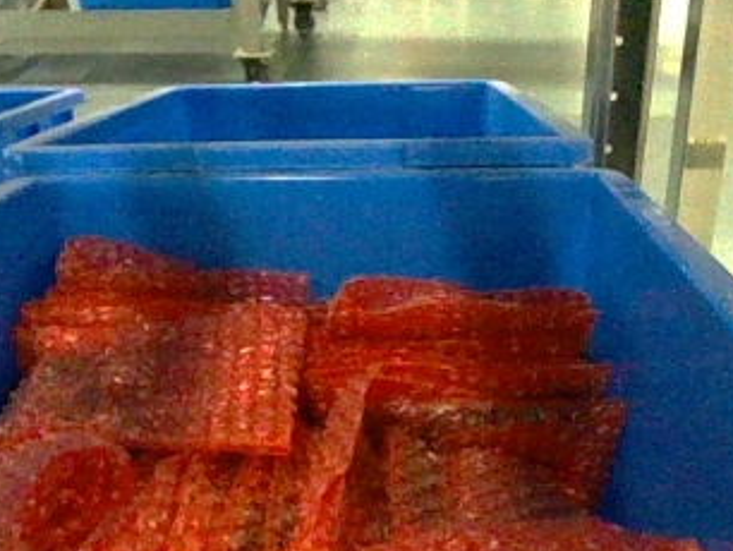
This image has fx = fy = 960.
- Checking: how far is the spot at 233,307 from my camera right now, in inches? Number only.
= 20.1
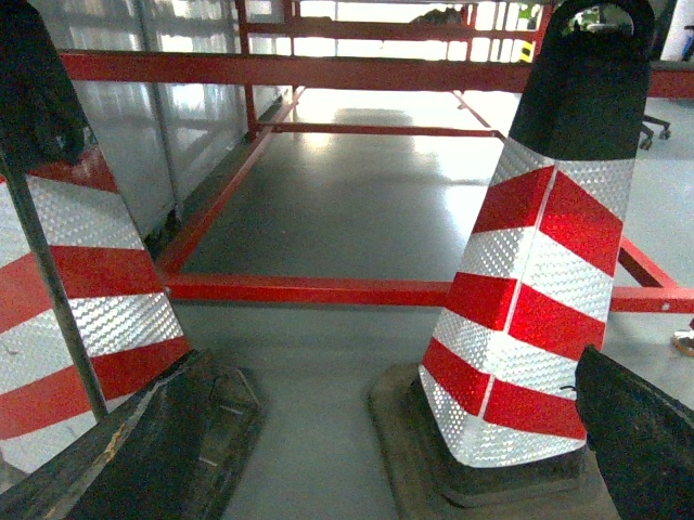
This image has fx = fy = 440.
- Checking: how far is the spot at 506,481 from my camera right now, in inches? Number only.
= 24.2
